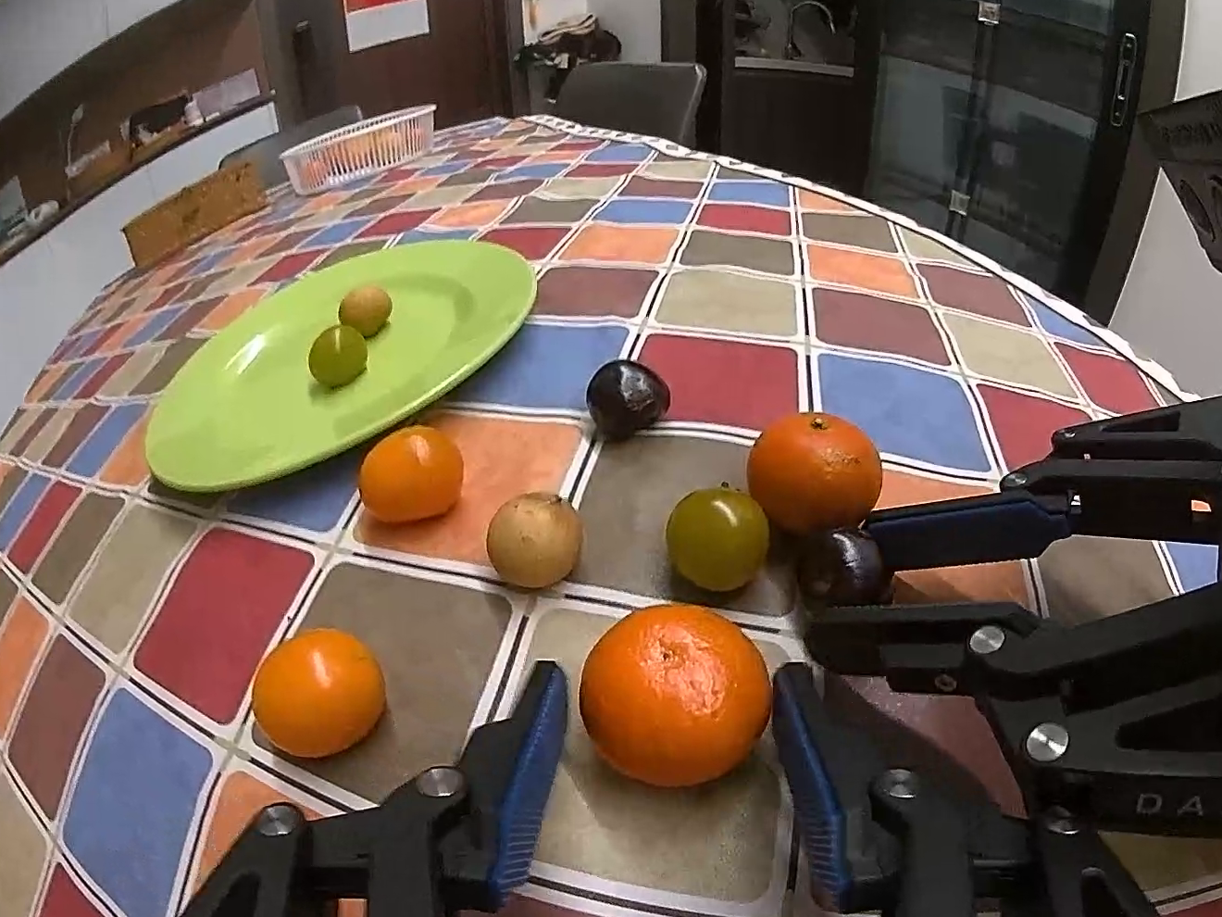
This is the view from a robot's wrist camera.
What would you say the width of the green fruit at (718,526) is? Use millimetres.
around 27 millimetres
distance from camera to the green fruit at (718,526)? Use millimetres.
around 146 millimetres
